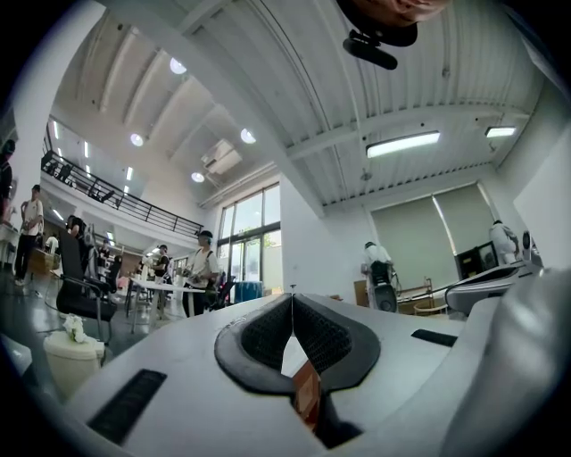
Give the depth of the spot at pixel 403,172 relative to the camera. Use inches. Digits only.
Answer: 85.7
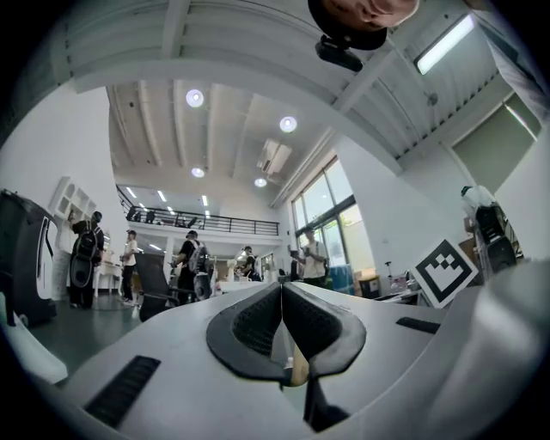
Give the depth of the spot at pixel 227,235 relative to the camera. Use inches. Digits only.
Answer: 215.4
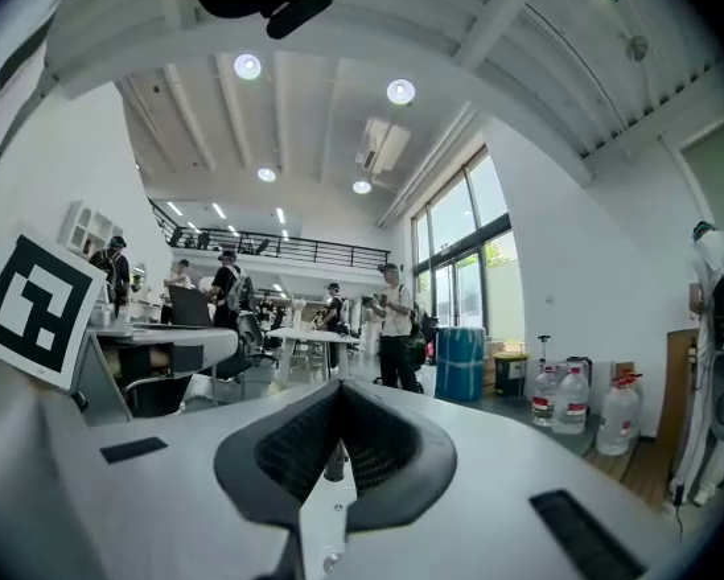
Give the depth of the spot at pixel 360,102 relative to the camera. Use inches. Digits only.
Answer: 137.3
